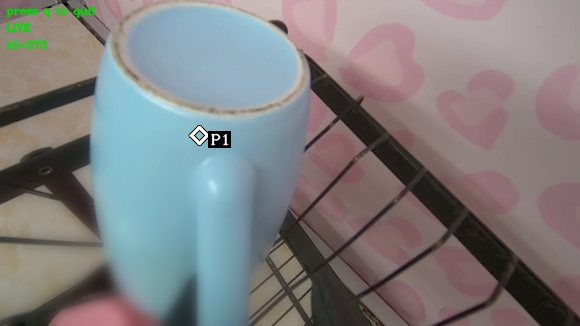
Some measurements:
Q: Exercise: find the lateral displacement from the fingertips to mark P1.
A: Left by 1.2cm
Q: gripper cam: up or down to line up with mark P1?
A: Up
